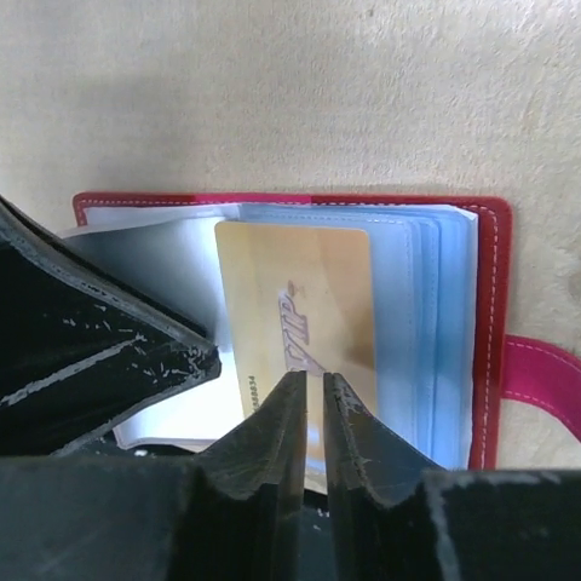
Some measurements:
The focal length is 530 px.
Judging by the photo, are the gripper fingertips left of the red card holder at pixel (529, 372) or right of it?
Left
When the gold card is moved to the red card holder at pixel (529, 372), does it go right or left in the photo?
Right
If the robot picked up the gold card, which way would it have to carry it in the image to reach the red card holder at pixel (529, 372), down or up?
Down
